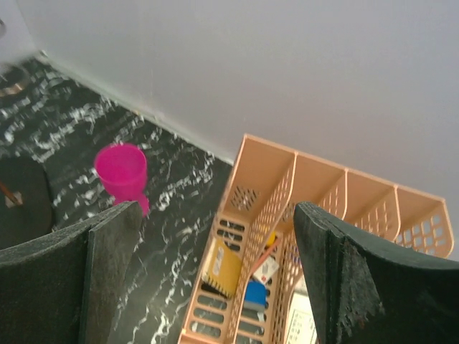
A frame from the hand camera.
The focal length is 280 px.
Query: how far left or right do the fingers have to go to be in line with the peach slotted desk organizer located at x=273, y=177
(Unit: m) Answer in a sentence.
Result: The left-right offset of the peach slotted desk organizer located at x=273, y=177 with respect to the end effector is 0.086 meters to the right.
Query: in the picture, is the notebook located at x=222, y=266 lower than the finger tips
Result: Yes.
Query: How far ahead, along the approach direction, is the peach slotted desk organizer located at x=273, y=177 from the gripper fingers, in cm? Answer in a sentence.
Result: Measured along the approach axis, the fingertips are short of the peach slotted desk organizer located at x=273, y=177 by 21.9 centimeters.
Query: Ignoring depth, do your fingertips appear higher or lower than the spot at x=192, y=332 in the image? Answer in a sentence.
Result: The fingertips are higher in the image.
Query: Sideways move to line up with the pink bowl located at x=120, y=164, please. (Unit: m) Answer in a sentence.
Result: The side offset from the fingertips to the pink bowl located at x=120, y=164 works out to 0.191 meters to the left.
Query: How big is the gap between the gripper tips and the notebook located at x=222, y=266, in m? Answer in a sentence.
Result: The gap between the jaw tips and the notebook located at x=222, y=266 is about 0.403 meters.
